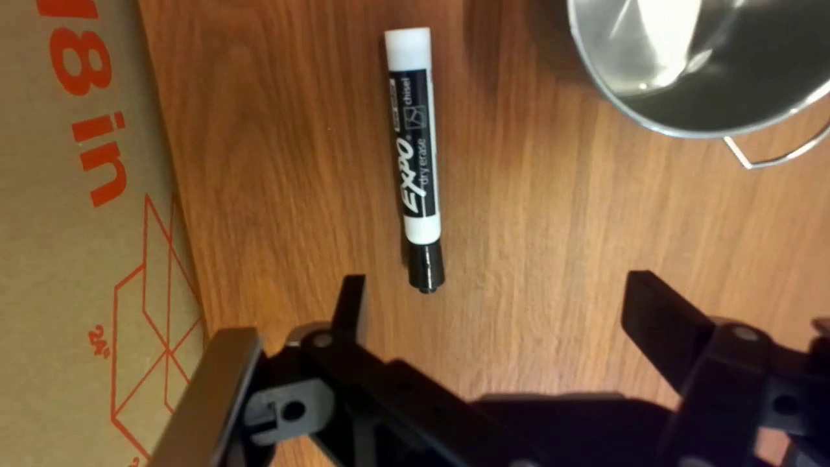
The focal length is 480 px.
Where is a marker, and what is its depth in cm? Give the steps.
Location: (415, 156)
Opposite edges: (407, 29), (429, 293)
Size in the image = √((429 − 407)² + (293 − 29)²) = 265 px
True size ≈ 11.7 cm
Distance from the camera = focal length × true size / size in the image = 480 × 11.7 / 265 = 21.2 cm
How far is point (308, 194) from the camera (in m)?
0.23
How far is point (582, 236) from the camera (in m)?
0.23
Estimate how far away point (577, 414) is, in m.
0.09
